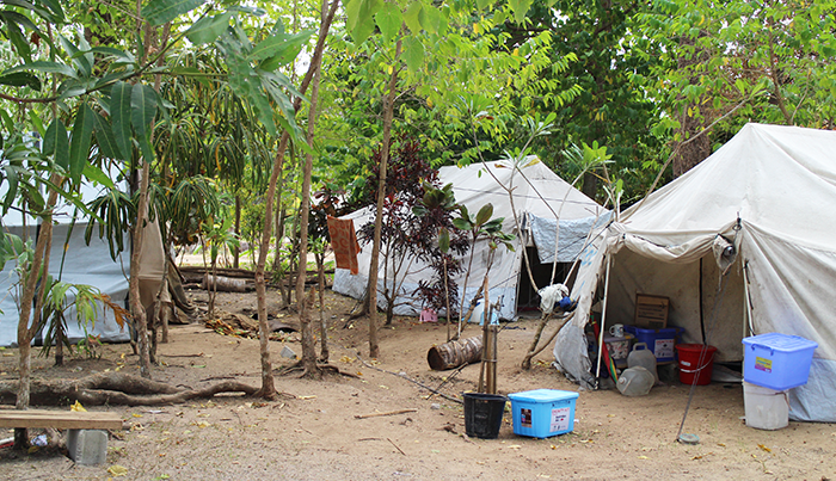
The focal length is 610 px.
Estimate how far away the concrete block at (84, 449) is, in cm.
352.1
